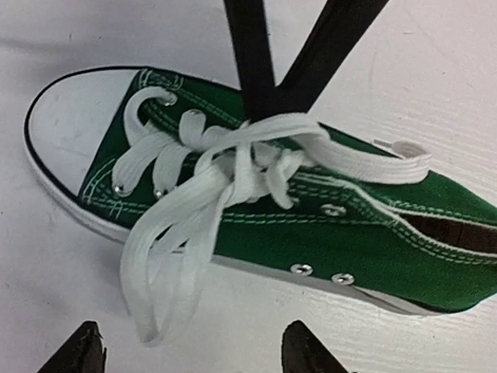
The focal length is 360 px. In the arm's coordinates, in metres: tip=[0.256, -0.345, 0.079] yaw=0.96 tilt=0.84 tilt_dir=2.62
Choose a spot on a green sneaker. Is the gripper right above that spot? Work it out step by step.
Green sneaker: at (284, 197)
Spot straight below the gripper: (213, 318)
Error right in the image ≈ 0.029 m
Error up in the image ≈ 0.044 m
Image right, in the arm's axes = (cos(yaw), sin(yaw)) = (cos(0.96), sin(0.96)) = (0.574, 0.819)
Image up, in the arm's axes = (-sin(yaw), cos(yaw)) = (-0.819, 0.574)
Move = error right × image right + error up × image up = 0.029 × (0.574, 0.819) + 0.044 × (-0.819, 0.574) = (-0.019, 0.049) m
New position = tip + move = (0.256, -0.345) + (-0.019, 0.049) = (0.237, -0.296) m
Length of the move = √((-0.019)² + 0.049²) = 0.053 m
Lined up (within 0.02 m)? 0.053 ≥ 0.02, so no
